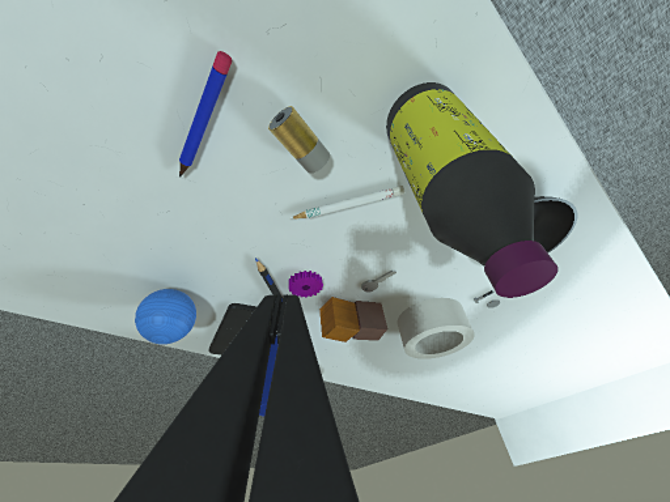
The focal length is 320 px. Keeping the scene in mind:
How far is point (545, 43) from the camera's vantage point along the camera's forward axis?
0.874m

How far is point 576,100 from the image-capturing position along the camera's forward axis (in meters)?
1.004

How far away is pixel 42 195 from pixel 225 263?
0.177 m

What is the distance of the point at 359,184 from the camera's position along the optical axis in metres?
0.320

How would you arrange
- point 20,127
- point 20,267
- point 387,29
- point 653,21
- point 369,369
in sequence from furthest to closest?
point 653,21 > point 369,369 > point 20,267 > point 20,127 > point 387,29

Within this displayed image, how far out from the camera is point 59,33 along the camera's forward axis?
20.7cm

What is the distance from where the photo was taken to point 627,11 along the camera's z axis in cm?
83.8

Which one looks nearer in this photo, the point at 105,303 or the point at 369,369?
the point at 105,303

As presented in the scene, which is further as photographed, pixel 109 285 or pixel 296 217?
pixel 109 285

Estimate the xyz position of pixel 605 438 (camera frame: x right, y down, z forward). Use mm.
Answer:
(754, 524, 889)

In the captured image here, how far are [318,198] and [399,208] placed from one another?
0.298ft

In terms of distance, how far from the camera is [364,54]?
235 mm

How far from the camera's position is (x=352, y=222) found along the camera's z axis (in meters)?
0.357

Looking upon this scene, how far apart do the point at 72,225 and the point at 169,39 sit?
217 millimetres

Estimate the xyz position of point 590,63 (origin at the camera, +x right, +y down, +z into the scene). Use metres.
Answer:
(0.744, -0.546, 0.926)

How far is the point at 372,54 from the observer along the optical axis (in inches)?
9.28

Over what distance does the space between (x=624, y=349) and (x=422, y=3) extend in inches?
35.67
